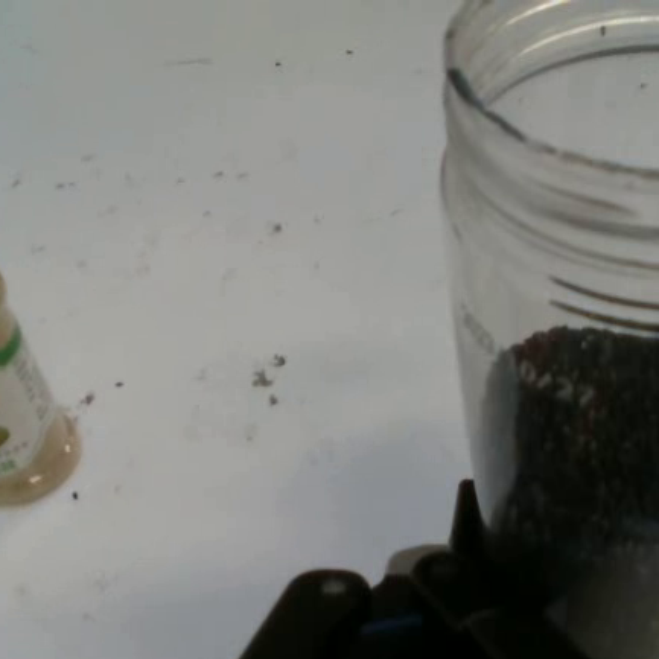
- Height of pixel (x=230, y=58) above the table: 0 in
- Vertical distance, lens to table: 9 in
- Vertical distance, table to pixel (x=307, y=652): 5 in
